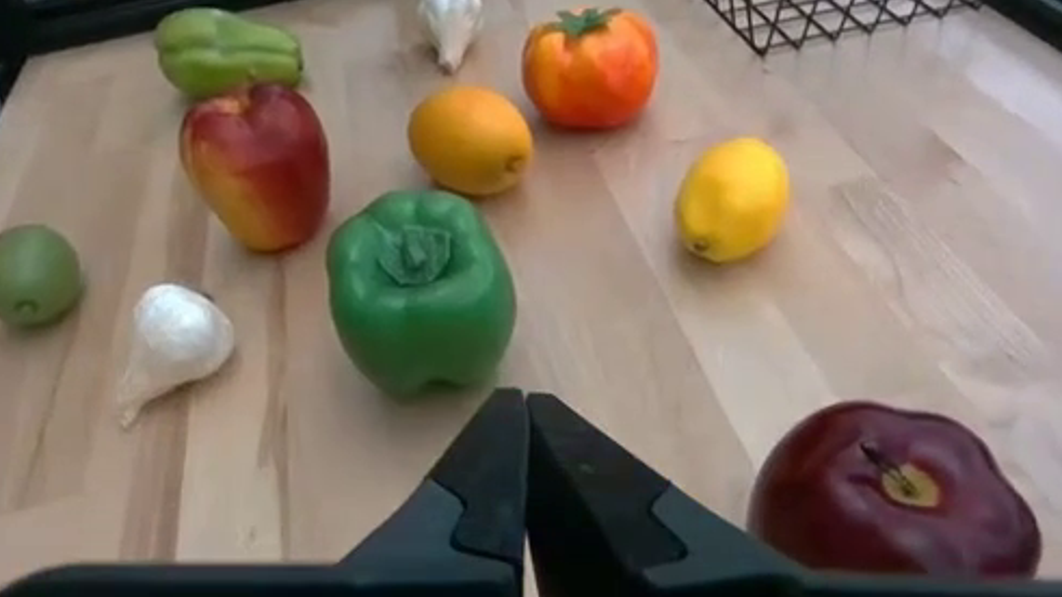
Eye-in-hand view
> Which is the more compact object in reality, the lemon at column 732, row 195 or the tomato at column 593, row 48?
lemon
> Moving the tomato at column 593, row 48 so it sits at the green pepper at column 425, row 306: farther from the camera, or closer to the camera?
closer
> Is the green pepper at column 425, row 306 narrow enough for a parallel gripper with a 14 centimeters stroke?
yes
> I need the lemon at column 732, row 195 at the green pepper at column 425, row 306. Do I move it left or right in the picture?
left
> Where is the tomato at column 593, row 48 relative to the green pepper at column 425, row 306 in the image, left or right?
right
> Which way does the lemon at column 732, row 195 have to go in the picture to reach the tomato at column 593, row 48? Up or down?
up
